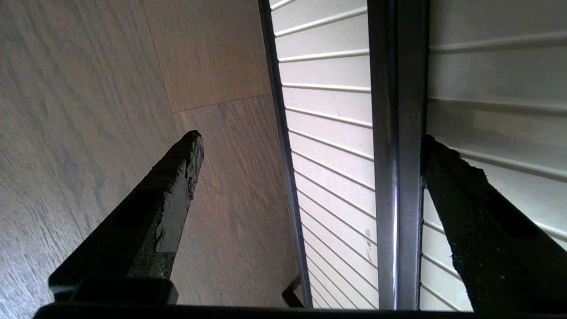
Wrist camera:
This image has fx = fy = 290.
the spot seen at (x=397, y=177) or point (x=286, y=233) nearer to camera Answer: the spot seen at (x=397, y=177)
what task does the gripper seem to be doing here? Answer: unclear, nothing visibly held
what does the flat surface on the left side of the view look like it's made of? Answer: It looks like wood or a wood-effect laminate.
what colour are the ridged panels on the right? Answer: white or off-white
